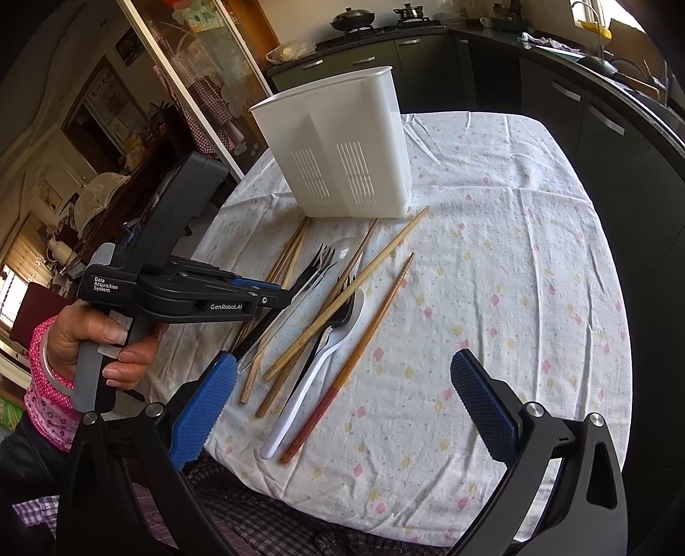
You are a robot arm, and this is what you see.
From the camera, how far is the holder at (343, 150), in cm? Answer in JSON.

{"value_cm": 22.6}

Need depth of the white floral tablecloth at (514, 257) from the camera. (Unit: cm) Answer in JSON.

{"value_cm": 21.3}

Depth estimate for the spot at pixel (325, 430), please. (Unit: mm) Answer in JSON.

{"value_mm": 191}

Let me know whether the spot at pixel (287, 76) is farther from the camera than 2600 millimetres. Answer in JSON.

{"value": false}

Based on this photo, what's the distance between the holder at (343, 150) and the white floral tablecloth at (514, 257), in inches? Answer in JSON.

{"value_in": 7.6}

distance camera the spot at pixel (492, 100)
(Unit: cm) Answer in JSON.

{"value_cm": 94.0}

